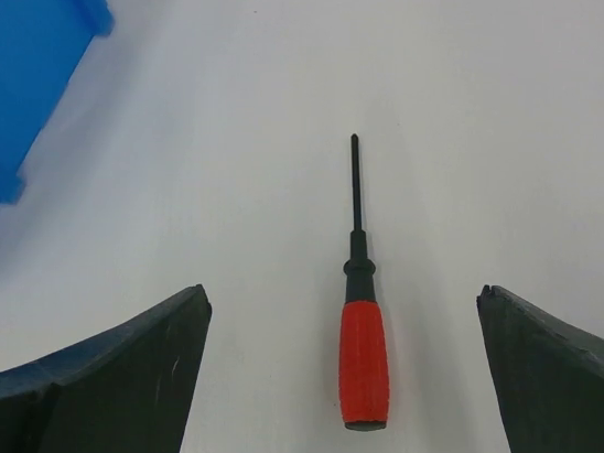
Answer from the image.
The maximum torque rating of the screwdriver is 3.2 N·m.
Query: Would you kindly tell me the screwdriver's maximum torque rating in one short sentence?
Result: The screwdriver's maximum torque rating is 3.2 N·m.
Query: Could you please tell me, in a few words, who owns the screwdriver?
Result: Can't tell from the photo.
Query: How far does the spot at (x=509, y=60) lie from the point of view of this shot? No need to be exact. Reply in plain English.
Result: 306 mm, roughly.
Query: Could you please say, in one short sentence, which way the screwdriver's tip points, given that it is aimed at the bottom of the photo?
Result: The screwdriver's tip actually points towards the top of the photo.
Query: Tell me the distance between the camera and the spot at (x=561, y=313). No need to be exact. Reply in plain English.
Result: Looks like 227 mm.
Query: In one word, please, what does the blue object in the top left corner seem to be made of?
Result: Plastic
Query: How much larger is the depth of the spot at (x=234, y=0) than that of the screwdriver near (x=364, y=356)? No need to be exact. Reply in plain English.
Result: It's 147 mm deeper.
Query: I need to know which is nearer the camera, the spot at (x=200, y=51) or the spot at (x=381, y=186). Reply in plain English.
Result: I'd say the spot at (x=381, y=186).
